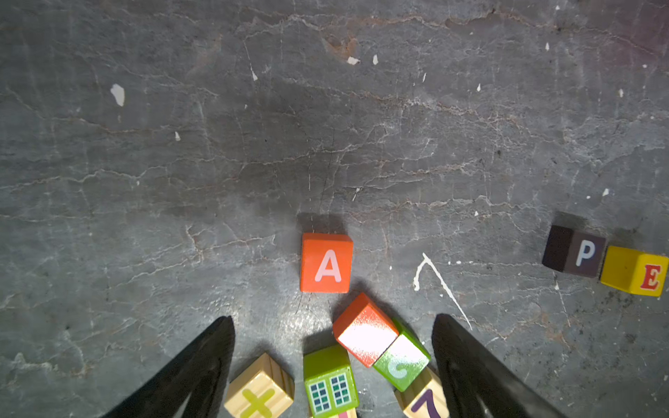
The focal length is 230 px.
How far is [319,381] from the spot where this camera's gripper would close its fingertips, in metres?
0.065

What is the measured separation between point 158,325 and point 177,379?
0.329 feet

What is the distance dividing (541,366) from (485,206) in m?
0.136

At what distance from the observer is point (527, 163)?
0.167 m

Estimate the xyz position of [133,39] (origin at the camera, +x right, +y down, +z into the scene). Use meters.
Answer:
(-0.106, -0.079, 0.123)

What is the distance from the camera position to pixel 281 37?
134 mm

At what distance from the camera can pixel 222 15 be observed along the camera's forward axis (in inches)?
5.06

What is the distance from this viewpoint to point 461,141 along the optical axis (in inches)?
6.19

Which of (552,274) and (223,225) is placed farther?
(552,274)

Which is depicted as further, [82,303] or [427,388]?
[427,388]

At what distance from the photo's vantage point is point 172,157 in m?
0.132

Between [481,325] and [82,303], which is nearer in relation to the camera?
[82,303]

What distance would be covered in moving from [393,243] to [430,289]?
43 mm

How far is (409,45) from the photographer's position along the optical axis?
0.478 ft

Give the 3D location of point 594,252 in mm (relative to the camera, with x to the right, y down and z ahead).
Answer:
(184, 35, 165)

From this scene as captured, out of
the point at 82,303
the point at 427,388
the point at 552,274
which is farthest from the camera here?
the point at 552,274

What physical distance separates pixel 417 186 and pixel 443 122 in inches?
1.67

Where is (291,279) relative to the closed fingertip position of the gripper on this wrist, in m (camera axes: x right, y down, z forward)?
(-0.028, -0.003, 0.053)

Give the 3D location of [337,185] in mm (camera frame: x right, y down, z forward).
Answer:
(2, -8, 148)

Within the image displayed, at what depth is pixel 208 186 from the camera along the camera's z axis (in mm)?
136

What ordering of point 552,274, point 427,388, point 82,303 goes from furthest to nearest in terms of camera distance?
1. point 552,274
2. point 427,388
3. point 82,303

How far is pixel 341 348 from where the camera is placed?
152 mm

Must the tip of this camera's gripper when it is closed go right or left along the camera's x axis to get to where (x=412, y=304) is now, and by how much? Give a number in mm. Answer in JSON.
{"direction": "right", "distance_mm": 54}

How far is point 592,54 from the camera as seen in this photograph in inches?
6.54

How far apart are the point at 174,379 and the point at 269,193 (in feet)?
0.304

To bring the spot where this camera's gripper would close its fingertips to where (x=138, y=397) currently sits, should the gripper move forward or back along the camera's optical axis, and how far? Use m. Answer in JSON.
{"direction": "back", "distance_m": 0.037}

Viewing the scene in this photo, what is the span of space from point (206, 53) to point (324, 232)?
117mm
